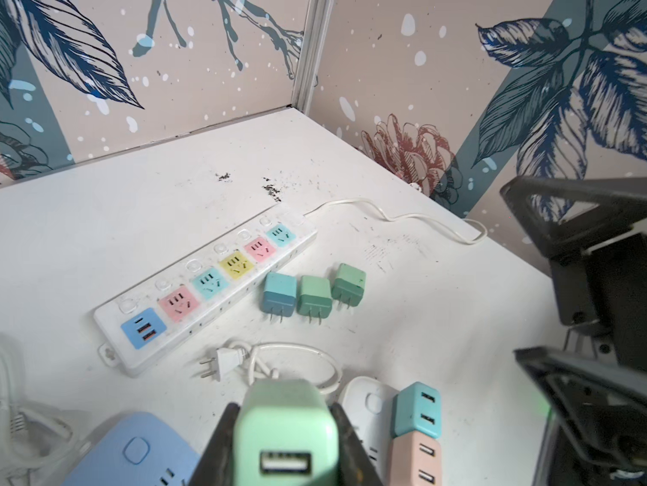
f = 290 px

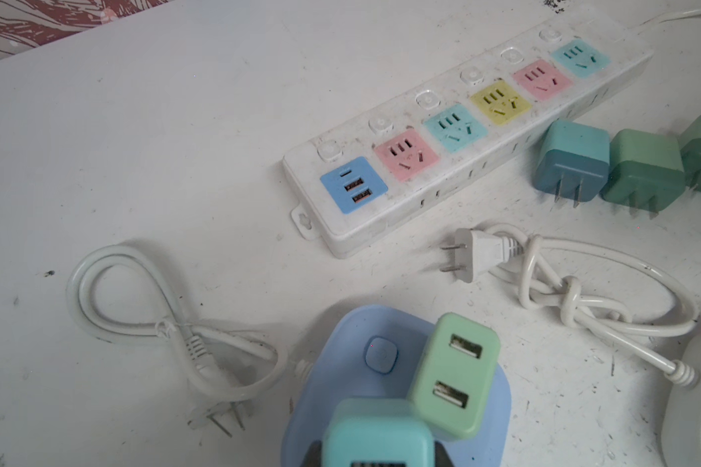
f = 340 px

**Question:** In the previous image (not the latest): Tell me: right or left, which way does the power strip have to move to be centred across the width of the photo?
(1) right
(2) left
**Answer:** 1

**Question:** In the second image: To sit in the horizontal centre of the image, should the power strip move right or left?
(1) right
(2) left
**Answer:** 2

